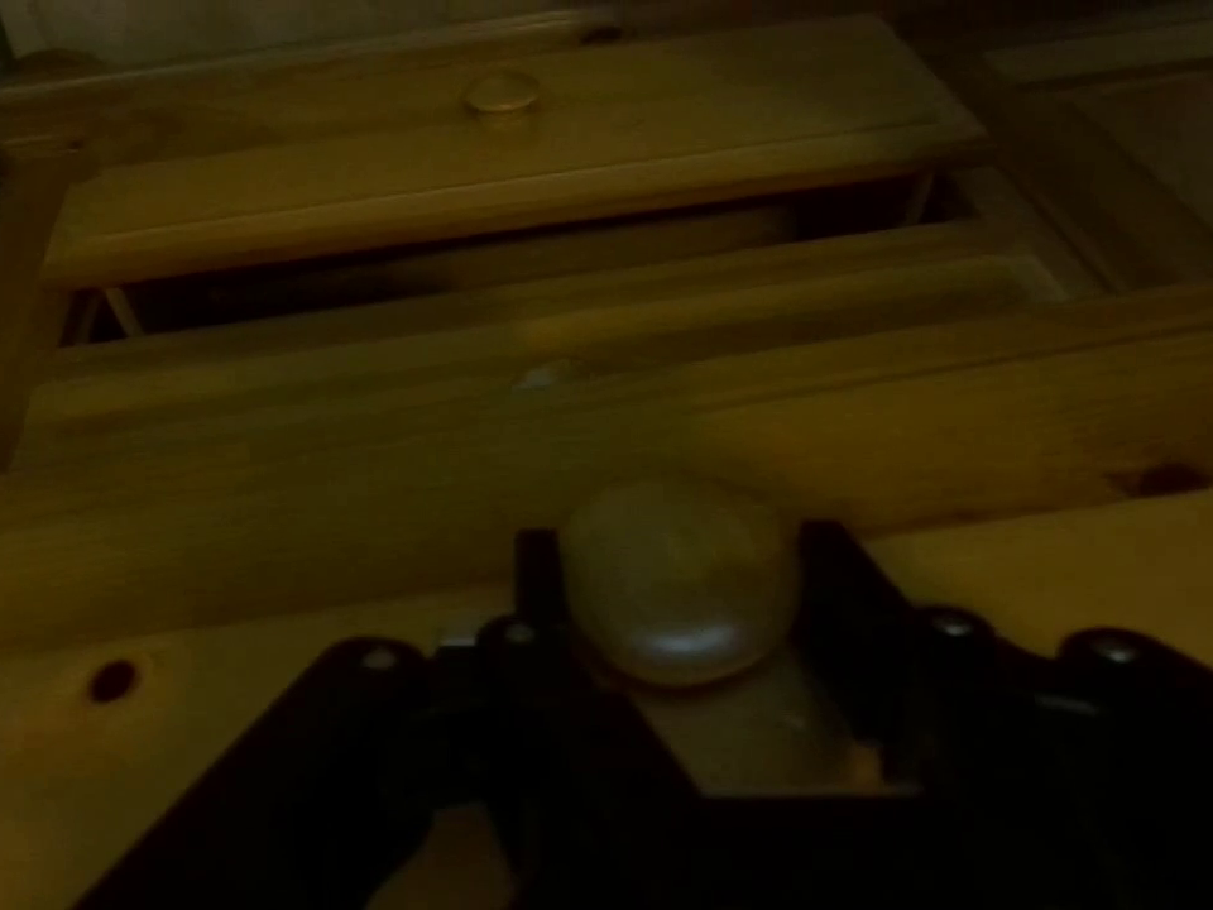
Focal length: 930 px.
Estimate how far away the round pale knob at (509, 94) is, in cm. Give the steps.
Real size ≈ 4.6 cm
Edges: (465, 94), (538, 94)
Size in pixels = 538 - 465 = 73 px
Distance from the camera = focal length × real size / size in pixels = 930 × 4.6 / 73 = 58.6 cm
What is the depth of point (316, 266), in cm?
52.6
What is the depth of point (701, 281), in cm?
49.2
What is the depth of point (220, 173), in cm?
54.3
